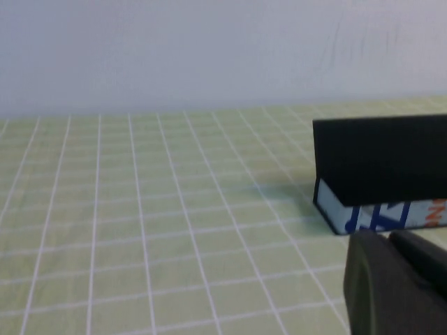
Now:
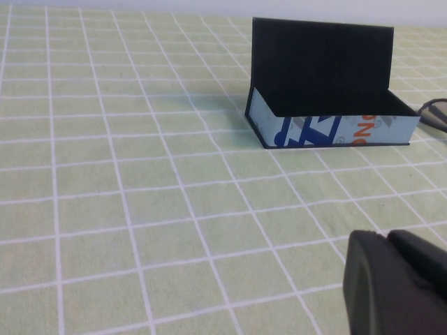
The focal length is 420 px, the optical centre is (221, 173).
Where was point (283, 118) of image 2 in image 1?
[351, 208]
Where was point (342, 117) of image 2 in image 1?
[411, 203]
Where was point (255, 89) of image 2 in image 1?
[321, 180]
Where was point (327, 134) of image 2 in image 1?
[398, 219]
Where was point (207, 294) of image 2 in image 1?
out of view
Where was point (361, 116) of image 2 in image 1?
[431, 201]
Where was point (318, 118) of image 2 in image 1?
[387, 205]
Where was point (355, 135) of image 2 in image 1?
[426, 218]
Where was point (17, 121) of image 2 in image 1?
[113, 222]
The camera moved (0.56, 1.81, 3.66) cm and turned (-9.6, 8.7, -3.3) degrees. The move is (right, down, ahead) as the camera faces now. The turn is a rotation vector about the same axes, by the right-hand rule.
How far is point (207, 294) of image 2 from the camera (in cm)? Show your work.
Same point in image 1: out of view, so can't triangulate
Estimated depth ≈ 25.6 cm
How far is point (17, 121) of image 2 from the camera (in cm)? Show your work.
Same point in image 1: (113, 222)
Lens distortion: small
Without the rotation = (113, 222) rotated by (9.6, -8.7, 3.3) degrees = (41, 144)
Disparity in x = 41 − 17 = 24 px
Pixels from centre = 41 − 221 = -180 px
Depth = (focal length × move right − pixels from centre × move ahead) ÷ disparity = (420 × 0.56 − (-180) × 3.66) ÷ 24 = (235.2 − (-658.8)) ÷ 24 = 894 ÷ 24 = 37.2 cm
